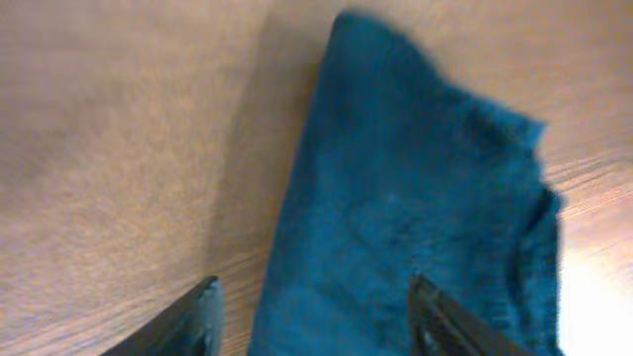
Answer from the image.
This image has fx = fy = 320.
jaw tips to the garment @ (x=418, y=197) forward along the gripper's axis: 6.4 inches
L/R of the garment @ (x=418, y=197) w.r.t. gripper: Right
